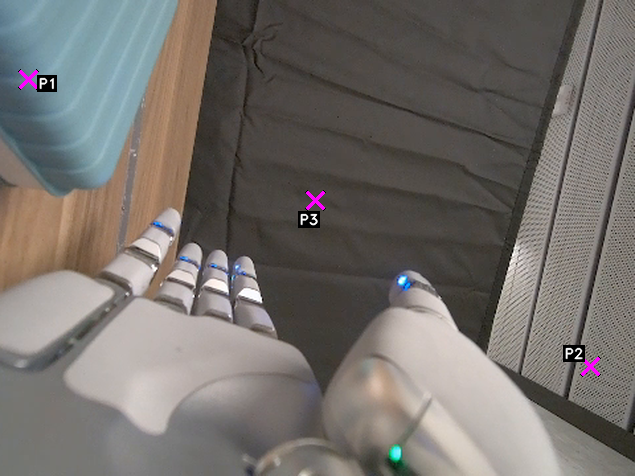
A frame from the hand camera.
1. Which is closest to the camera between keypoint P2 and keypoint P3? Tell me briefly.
Depth-wise, of keypoint P2 and keypoint P3, the nearer is keypoint P3.
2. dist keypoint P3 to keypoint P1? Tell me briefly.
Keypoint P1 lies at a distance from keypoint P3 of about 60.1 cm.
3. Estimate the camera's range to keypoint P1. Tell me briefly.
Measured from the camera, keypoint P1 is 5.5 cm away.
